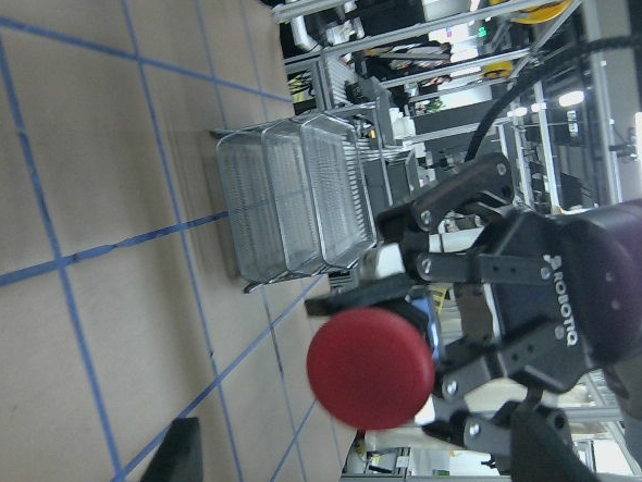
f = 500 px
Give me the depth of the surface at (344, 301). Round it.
In this image, the depth of the surface at (344, 301) is roughly 22 cm.
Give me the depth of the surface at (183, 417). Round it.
In this image, the depth of the surface at (183, 417) is roughly 66 cm.
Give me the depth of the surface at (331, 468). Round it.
In this image, the depth of the surface at (331, 468) is roughly 122 cm.
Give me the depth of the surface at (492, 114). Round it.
In this image, the depth of the surface at (492, 114) is roughly 27 cm.
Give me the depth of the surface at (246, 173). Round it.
In this image, the depth of the surface at (246, 173) is roughly 88 cm.
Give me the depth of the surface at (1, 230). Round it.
In this image, the depth of the surface at (1, 230) is roughly 44 cm.
